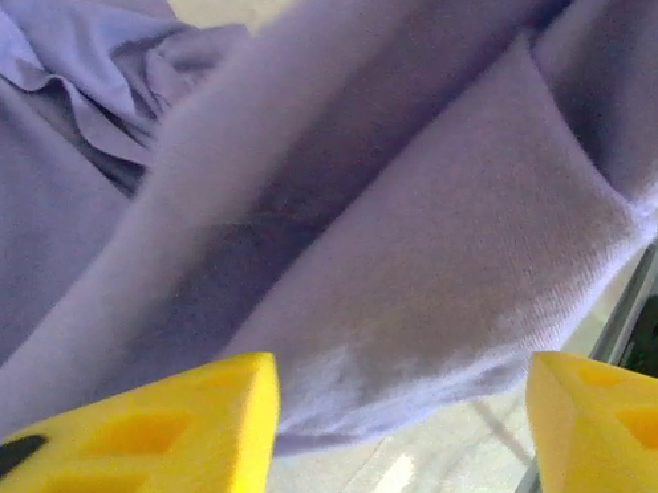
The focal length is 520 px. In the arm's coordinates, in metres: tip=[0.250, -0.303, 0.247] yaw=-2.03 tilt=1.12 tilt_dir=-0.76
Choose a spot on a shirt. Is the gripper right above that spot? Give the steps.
Shirt: pixel (433, 249)
Where the gripper would land: (166, 472)
Offset right in the image ≈ 0.005 m
Offset up in the image ≈ 0.025 m
Image right, in the arm's axes = (cos(yaw), sin(yaw)) = (cos(-2.03), sin(-2.03)) = (-0.443, -0.896)
Image up, in the arm's axes = (-sin(yaw), cos(yaw)) = (0.896, -0.443)
Move = offset right × image right + offset up × image up = 0.005 × (-0.443, -0.896) + 0.025 × (0.896, -0.443) = (0.020, -0.016) m
Target = tip + move = (0.250, -0.303) + (0.020, -0.016) = (0.270, -0.319) m
Distance to move = √(0.020² + (-0.016)²) = 0.026 m
Lined up (within 0.02 m)? 0.026 ≥ 0.02, so no
